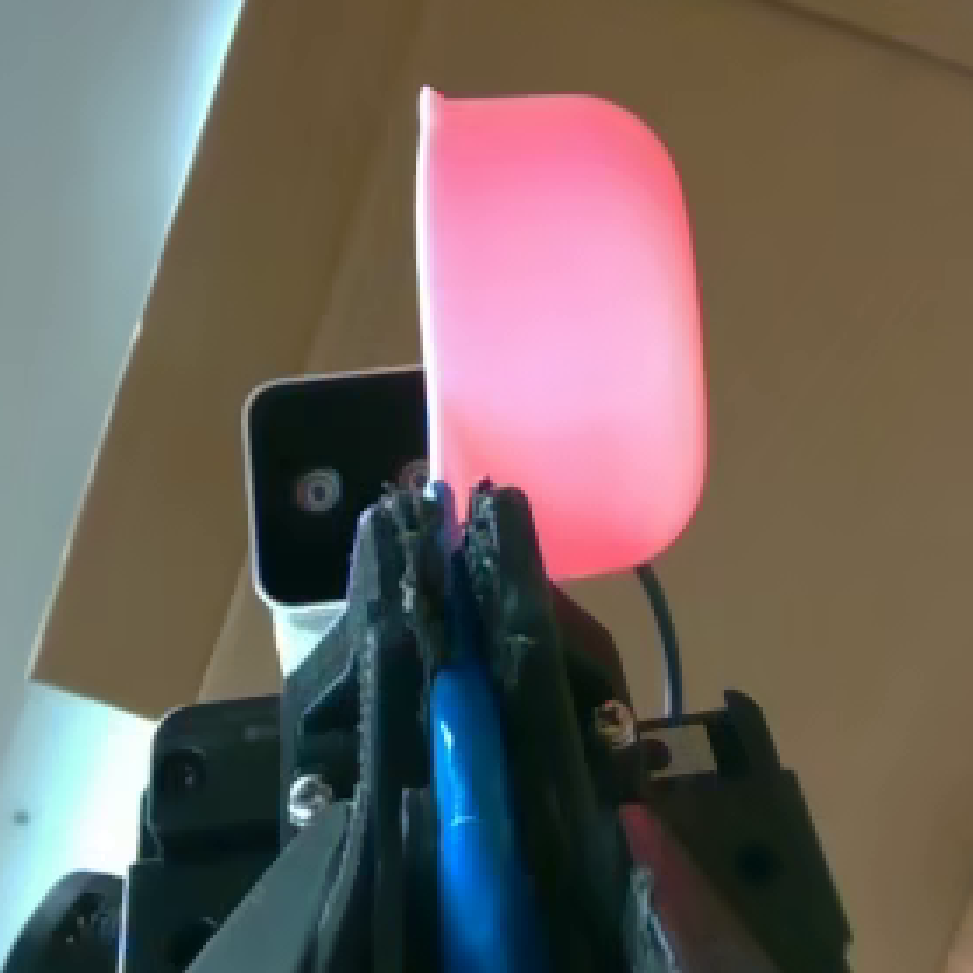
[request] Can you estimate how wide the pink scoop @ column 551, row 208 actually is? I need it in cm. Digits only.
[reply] 3.4
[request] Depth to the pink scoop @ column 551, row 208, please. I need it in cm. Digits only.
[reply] 13.6
